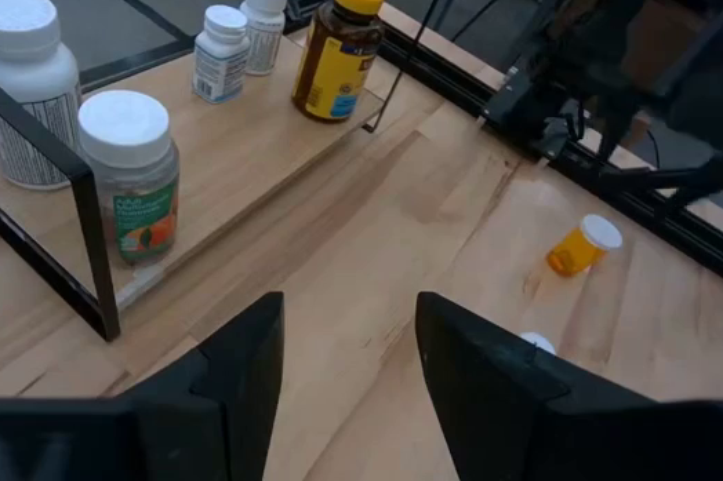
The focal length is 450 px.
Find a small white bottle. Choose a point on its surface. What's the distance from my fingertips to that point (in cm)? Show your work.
Where the fingertips would meet: at (356, 315), depth ≈ 11.0 cm
Small white bottle: at (221, 42), depth ≈ 41.8 cm
Ahead = object depth − fingertip depth = 41.8 − 11.0 = 30.8 cm
Right of the fingertips ≈ -9.7 cm
Down from the fingertips ≈ -20.3 cm
Distance = √(ahead² + right² + down²) = √(30.8² + (-9.7)² + (-20.3)²) = 38.1 cm
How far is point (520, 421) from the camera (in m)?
0.064
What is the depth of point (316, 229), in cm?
46.1
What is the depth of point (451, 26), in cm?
286.5
